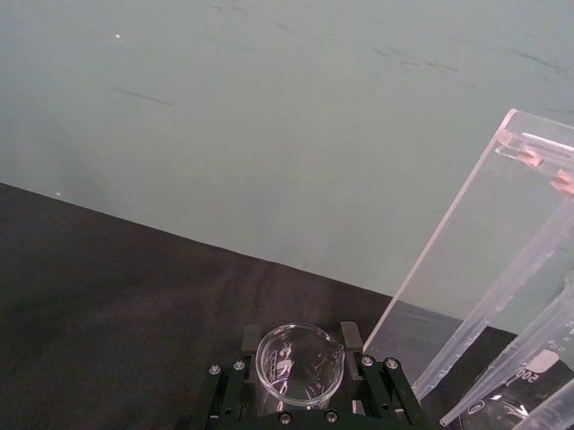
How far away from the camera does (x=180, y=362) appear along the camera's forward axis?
217mm

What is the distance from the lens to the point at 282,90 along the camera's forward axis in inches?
22.65

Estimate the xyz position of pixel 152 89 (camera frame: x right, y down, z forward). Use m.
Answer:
(-0.228, -0.219, 0.604)

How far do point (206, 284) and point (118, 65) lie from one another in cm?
49.4

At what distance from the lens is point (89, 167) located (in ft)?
2.335

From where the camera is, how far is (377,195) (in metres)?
0.652

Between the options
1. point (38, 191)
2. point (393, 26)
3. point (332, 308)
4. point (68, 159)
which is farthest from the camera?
point (38, 191)

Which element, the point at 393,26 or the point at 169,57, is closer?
the point at 393,26

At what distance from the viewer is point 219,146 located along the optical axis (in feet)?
2.120

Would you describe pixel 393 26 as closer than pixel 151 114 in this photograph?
Yes

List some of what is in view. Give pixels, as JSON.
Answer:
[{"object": "beaker", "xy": [298, 361]}, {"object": "stand", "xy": [484, 270]}]

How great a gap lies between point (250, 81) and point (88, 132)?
33.6cm

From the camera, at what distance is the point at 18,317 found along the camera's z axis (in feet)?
0.690

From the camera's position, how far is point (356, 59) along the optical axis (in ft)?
1.743

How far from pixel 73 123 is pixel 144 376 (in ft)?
2.028

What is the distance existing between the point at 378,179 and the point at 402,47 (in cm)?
21.7

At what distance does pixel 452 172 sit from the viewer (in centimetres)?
60.0

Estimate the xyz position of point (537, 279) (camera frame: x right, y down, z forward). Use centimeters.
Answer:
(49.7, 12.6, 69.0)
